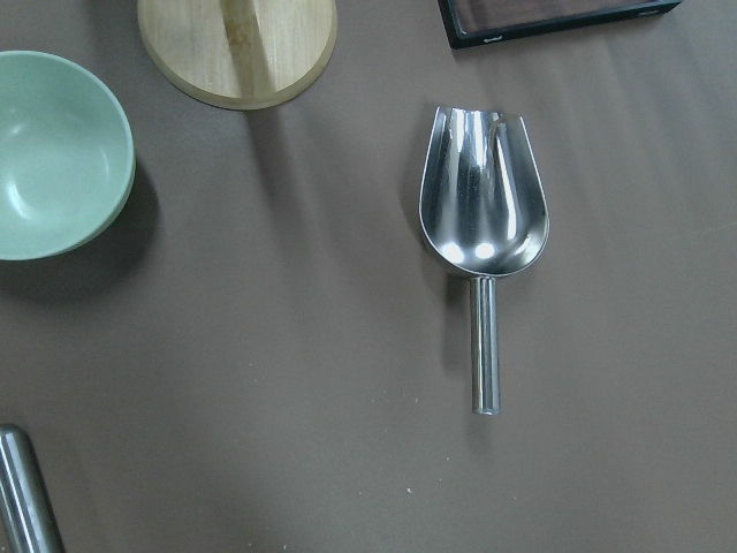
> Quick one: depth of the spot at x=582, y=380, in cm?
approximately 42.2 centimetres
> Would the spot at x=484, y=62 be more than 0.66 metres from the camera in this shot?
no
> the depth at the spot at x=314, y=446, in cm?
approximately 38.9 centimetres
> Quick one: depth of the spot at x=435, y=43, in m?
approximately 0.437 metres
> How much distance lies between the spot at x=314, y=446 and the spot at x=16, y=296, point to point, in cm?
approximately 23.6 centimetres
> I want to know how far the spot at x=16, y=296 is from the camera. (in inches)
approximately 14.7 inches
